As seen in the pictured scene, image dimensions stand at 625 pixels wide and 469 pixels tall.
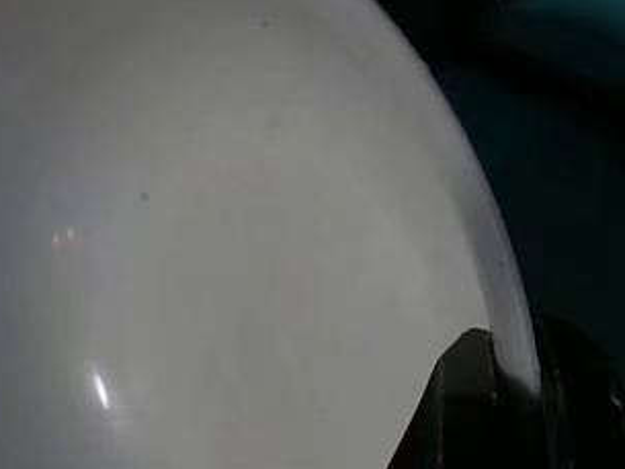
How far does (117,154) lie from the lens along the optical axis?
0.155 m

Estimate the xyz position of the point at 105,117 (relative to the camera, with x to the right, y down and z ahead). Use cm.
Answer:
(-3.5, -2.0, 15.1)

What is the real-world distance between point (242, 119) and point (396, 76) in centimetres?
5.8

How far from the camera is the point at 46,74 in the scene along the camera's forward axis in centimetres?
14.5

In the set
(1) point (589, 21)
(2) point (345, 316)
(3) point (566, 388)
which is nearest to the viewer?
(3) point (566, 388)

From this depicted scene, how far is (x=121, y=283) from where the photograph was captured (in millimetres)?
167

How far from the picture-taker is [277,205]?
137mm

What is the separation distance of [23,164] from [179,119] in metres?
0.032

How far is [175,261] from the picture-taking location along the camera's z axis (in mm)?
157

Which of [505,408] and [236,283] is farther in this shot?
[236,283]

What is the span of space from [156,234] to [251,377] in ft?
0.104

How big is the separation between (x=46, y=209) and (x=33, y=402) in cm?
3.8

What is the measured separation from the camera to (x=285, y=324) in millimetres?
140

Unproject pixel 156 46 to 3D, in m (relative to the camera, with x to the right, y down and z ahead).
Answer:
(-0.024, -0.029, 0.137)

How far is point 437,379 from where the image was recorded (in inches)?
3.39

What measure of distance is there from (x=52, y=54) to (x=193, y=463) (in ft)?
0.253

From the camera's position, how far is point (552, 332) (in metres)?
0.086

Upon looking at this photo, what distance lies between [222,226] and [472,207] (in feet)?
0.236

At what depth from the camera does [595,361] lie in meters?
0.081

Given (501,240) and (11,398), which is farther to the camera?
(11,398)

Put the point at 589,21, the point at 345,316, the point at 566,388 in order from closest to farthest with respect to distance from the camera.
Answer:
1. the point at 566,388
2. the point at 345,316
3. the point at 589,21

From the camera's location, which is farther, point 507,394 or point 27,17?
point 27,17

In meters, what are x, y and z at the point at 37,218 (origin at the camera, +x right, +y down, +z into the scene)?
(-0.050, -0.003, 0.164)
